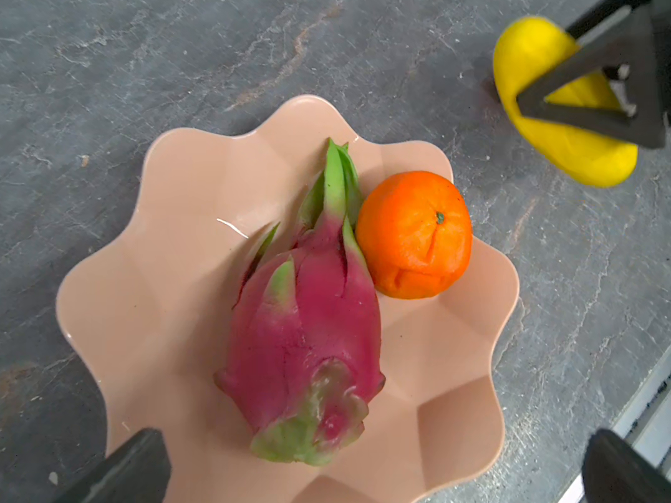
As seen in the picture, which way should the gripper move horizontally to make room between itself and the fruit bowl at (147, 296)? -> Right
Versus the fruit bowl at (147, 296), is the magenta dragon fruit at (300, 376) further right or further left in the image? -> Right
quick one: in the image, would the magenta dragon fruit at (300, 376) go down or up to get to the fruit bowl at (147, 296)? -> Up
